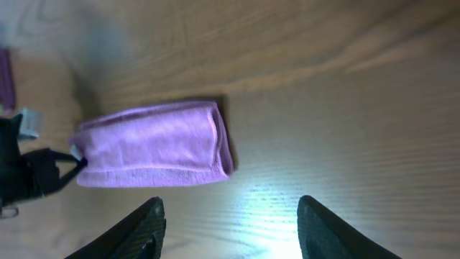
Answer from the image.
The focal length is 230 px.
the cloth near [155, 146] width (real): 11.3 centimetres
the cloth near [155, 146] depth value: 33.1 centimetres
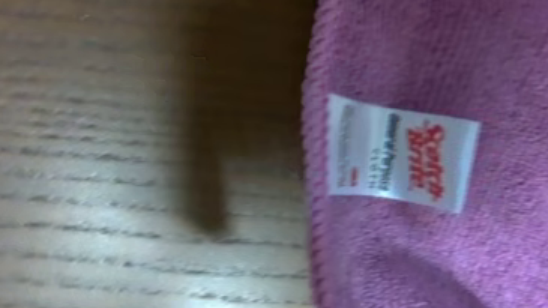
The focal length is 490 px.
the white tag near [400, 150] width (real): 2.0 centimetres
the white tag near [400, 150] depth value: 10.9 centimetres
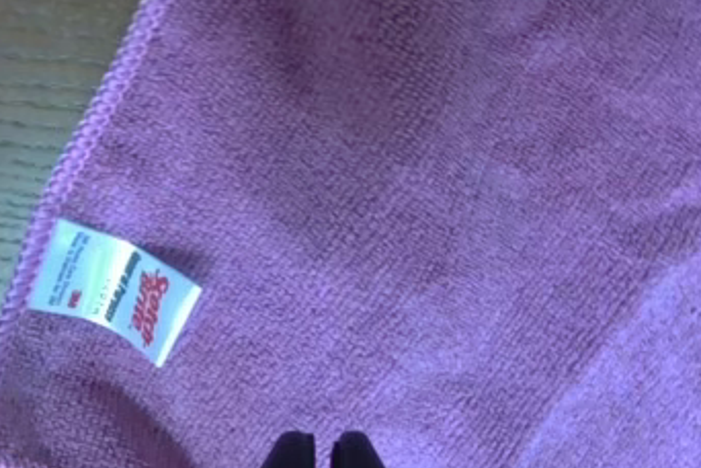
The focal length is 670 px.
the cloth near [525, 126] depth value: 15.6 centimetres
